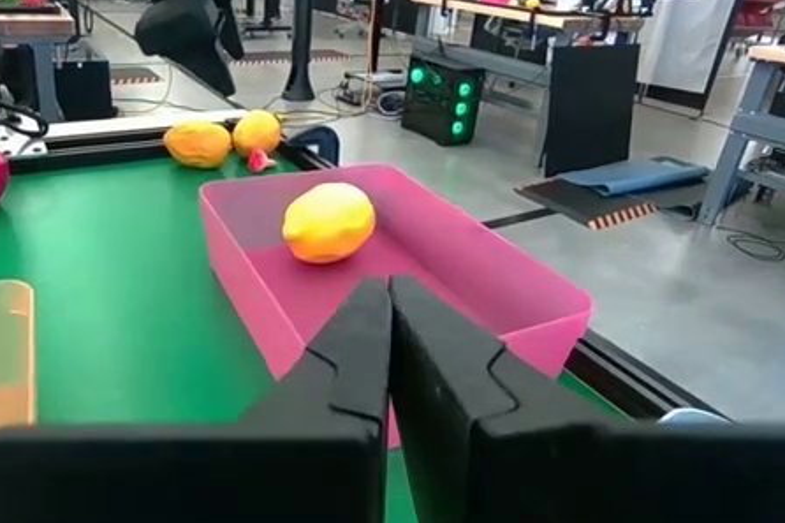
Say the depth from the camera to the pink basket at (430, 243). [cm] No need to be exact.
Roughly 48 centimetres from the viewpoint.
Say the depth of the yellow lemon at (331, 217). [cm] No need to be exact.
Roughly 47 centimetres from the viewpoint.
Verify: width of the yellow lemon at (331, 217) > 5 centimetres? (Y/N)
Y
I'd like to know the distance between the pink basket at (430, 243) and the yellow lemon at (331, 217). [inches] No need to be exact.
I get 3 inches.
